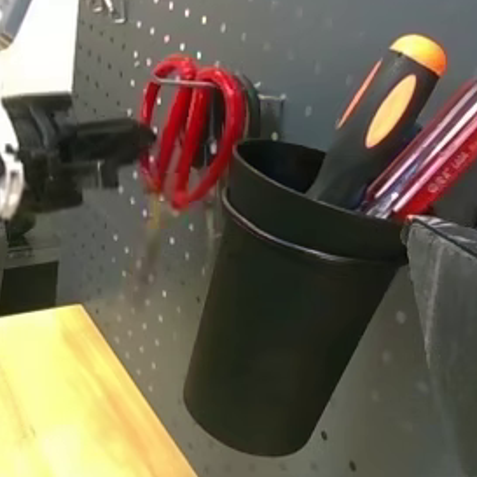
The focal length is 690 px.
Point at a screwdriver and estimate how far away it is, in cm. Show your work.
Location: (373, 130)
Opposite edges: (348, 105), (404, 137)
Span in pixels = sqrt((404 - 348)^2 + (137 - 105)^2) = 64 px
Actual span: about 2.4 cm
Depth = focal length * actual span / span in pixels = 690 * 2.4 / 64 = 25.9 cm
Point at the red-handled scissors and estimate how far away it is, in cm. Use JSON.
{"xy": [186, 126], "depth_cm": 40.2}
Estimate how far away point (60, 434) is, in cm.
55.2
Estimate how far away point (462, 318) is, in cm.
10.2
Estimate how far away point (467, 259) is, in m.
0.101
